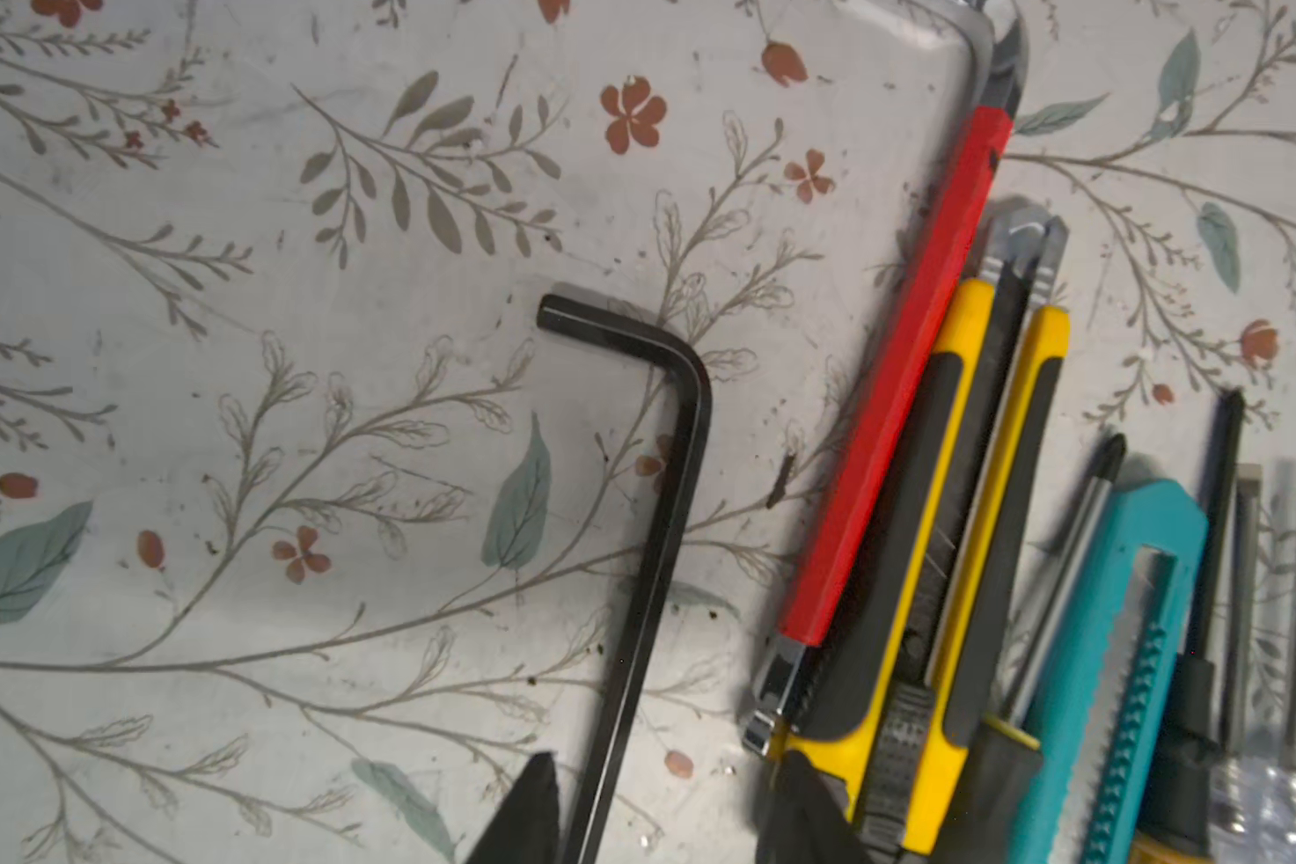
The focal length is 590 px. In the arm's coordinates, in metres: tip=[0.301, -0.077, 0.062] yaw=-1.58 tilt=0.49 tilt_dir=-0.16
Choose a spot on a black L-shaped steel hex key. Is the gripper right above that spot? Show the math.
Black L-shaped steel hex key: pixel (567, 318)
Where the gripper would land: (641, 679)
Error right in the picture ≈ -0.018 m
Error up in the picture ≈ 0.080 m
Picture right, in the arm's axes = (cos(yaw), sin(yaw)) = (cos(-1.58), sin(-1.58)) = (-0.009, -1.000)
Picture up, in the arm's axes = (-sin(yaw), cos(yaw)) = (1.000, -0.009)
Move = error right × picture right + error up × picture up = -0.018 × (-0.009, -1.000) + 0.080 × (1.000, -0.009) = (0.080, 0.017) m
Goal = tip + move = (0.301, -0.077) + (0.080, 0.017) = (0.381, -0.060) m
Length of the move = √(0.080² + 0.017²) = 0.082 m
Lined up (within 0.02 m)? 0.082 ≥ 0.02, so no
